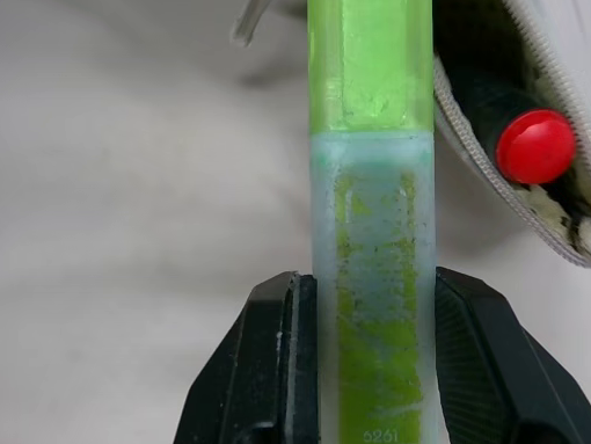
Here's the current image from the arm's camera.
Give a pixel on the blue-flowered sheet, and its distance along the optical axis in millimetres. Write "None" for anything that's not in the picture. None
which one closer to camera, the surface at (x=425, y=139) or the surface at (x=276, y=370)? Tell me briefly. The surface at (x=276, y=370) is in front.
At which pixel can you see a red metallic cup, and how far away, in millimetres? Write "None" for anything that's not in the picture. None
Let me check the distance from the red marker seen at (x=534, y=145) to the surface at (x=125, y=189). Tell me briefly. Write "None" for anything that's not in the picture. It comes to 162 mm.
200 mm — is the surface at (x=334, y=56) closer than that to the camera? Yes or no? yes
